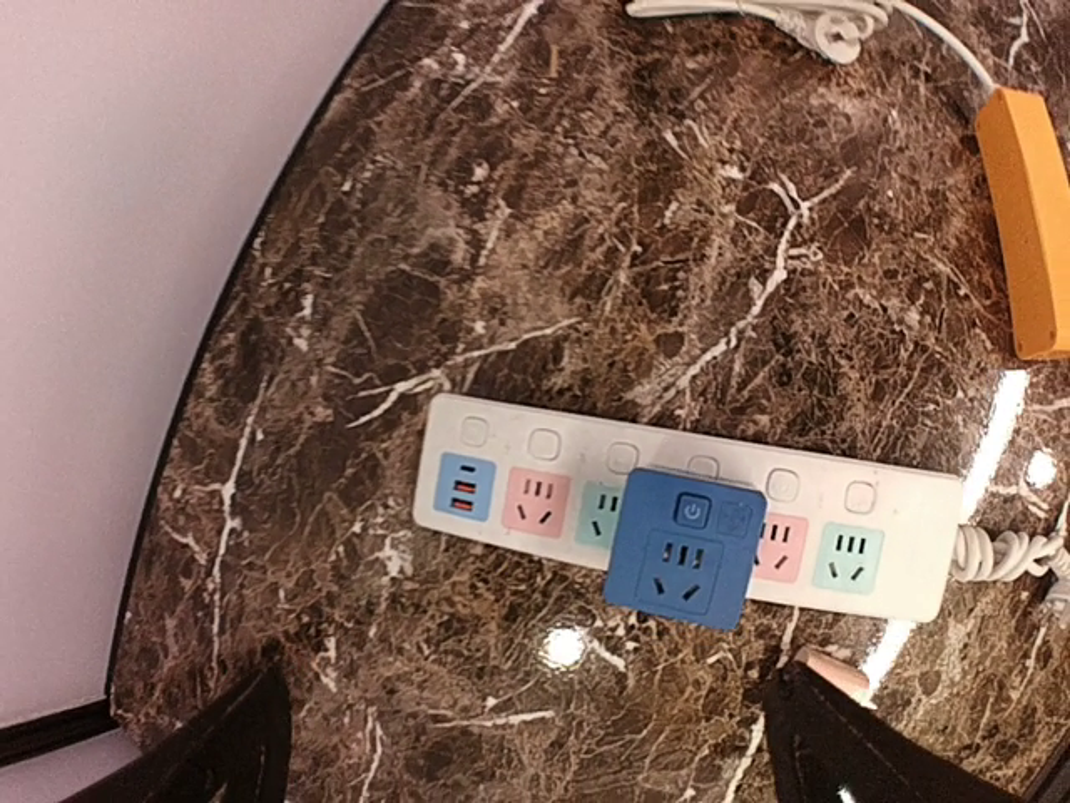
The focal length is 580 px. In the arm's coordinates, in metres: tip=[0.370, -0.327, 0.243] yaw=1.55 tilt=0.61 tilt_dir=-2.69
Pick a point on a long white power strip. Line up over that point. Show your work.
Long white power strip: at (519, 477)
Spot straight below the gripper: (636, 571)
Error right in the image: about -0.070 m
Error up in the image: about 0.040 m
Image right, in the arm's axes = (cos(yaw), sin(yaw)) = (cos(1.55), sin(1.55)) = (0.021, 1.000)
Image up, in the arm's axes = (-sin(yaw), cos(yaw)) = (-1.000, 0.021)
Move = error right * image right + error up * image up = -0.070 * (0.021, 1.000) + 0.040 * (-1.000, 0.021) = (-0.041, -0.069) m
New position = tip + move = (0.370, -0.327) + (-0.041, -0.069) = (0.329, -0.396) m
Distance to move = sqrt((-0.041)^2 + (-0.069)^2) = 0.080 m
Lined up before moving (within 0.02 m)? 0.080 >= 0.02, so no
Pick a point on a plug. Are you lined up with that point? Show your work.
Plug: at (686, 544)
Spot straight below the gripper: (636, 571)
Error right in the image: about 0.021 m
Error up in the image: about 0.011 m
Image right, in the arm's axes = (cos(yaw), sin(yaw)) = (cos(1.55), sin(1.55)) = (0.021, 1.000)
Image up, in the arm's axes = (-sin(yaw), cos(yaw)) = (-1.000, 0.021)
Move = error right * image right + error up * image up = 0.021 * (0.021, 1.000) + 0.011 * (-1.000, 0.021) = (-0.011, 0.021) m
New position = tip + move = (0.370, -0.327) + (-0.011, 0.021) = (0.359, -0.306) m
Distance to move = sqrt((-0.011)^2 + 0.021^2) = 0.024 m
Lined up (within 0.02 m)? 0.024 >= 0.02, so no
